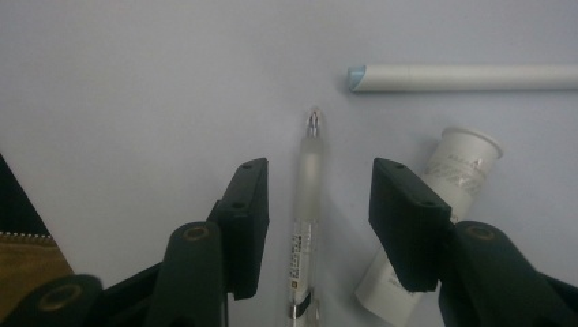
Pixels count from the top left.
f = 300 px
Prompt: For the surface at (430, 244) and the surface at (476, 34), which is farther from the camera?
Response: The more distant is the surface at (476, 34).

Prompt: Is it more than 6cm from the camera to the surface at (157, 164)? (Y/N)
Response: Y

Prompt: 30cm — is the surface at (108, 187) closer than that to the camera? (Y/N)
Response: Y

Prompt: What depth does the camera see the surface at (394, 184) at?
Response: Estimated at 7.9cm.

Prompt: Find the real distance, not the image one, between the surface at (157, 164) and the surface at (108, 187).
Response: Roughly 2.6cm in a straight line.

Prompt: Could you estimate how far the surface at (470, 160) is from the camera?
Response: Close to 12.4cm.

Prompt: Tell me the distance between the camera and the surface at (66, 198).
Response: 14.0cm from the camera.

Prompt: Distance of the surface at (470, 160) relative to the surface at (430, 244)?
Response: About 7.2cm apart.

